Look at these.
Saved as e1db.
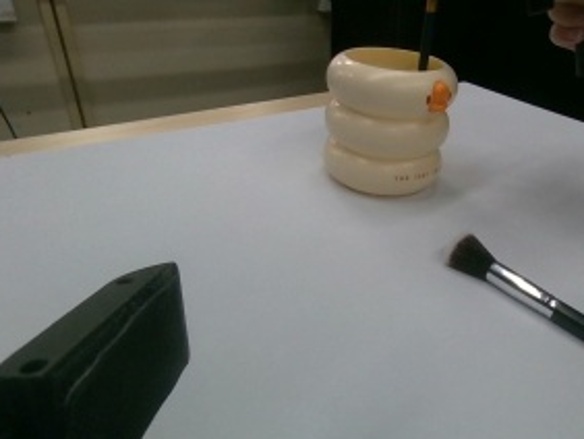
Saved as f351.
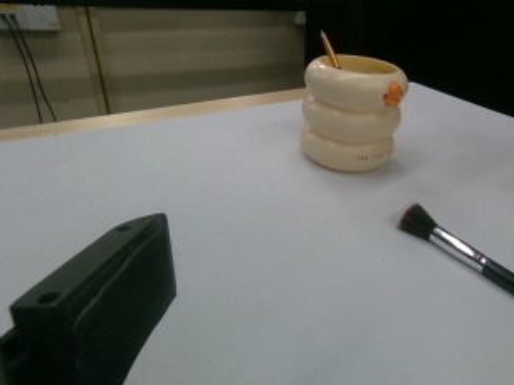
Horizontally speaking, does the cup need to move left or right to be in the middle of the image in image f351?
left

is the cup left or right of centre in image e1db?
right

